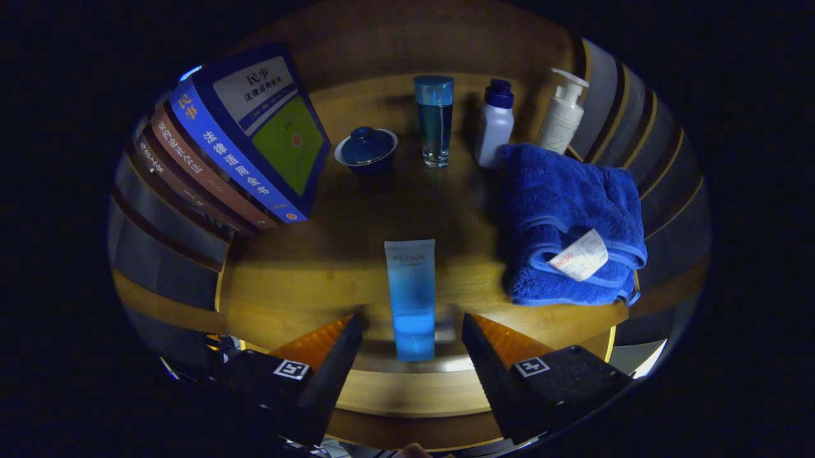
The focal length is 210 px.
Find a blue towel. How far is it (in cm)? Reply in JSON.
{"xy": [570, 198], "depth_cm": 13.1}
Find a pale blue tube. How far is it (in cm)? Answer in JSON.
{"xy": [409, 255], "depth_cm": 19.7}
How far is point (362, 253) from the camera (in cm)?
20.6
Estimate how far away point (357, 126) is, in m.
0.262
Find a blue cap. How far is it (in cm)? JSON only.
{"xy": [434, 84], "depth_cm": 13.2}
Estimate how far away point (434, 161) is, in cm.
24.3
